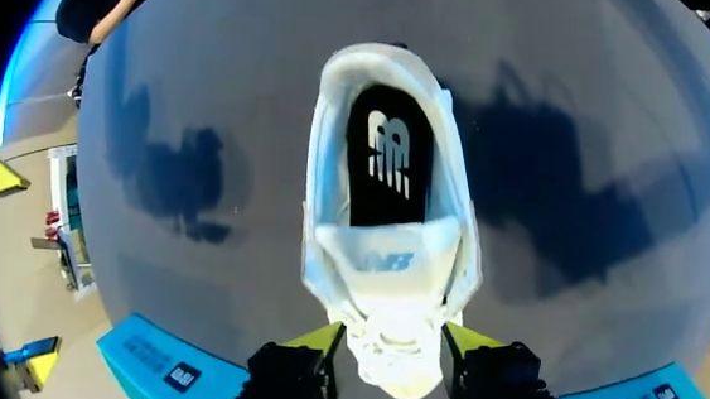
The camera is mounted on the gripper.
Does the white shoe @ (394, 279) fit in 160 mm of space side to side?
Yes
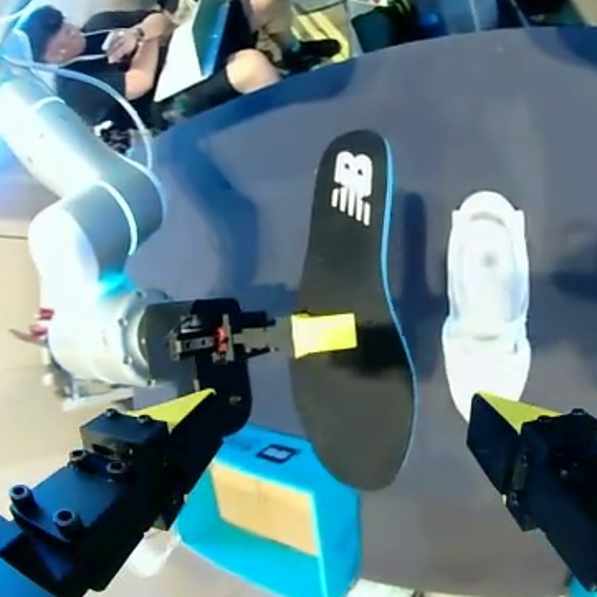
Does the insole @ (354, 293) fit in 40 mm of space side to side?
No
